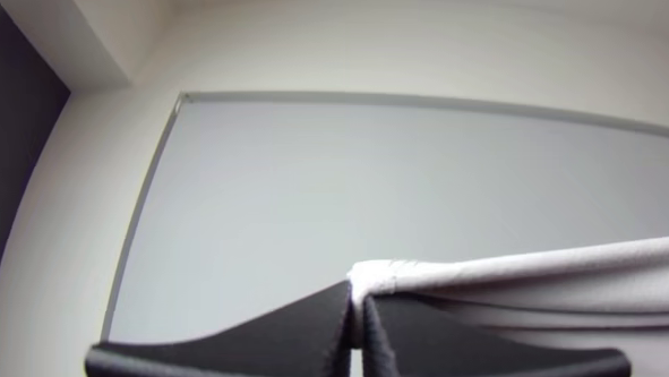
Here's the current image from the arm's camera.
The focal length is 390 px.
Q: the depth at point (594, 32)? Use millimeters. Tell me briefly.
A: In camera coordinates, point (594, 32) has a depth of 878 mm.
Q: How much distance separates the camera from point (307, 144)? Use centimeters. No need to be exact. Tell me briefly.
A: Point (307, 144) has a depth from the camera of 90 cm.
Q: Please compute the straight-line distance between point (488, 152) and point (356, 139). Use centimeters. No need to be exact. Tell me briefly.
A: The direct distance between point (488, 152) and point (356, 139) works out to 29 cm.
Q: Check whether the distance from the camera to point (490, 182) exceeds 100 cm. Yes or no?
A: no
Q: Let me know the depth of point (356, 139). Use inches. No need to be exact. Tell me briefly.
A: The camera is separated from point (356, 139) by 35 in.
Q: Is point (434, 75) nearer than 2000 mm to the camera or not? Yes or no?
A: yes
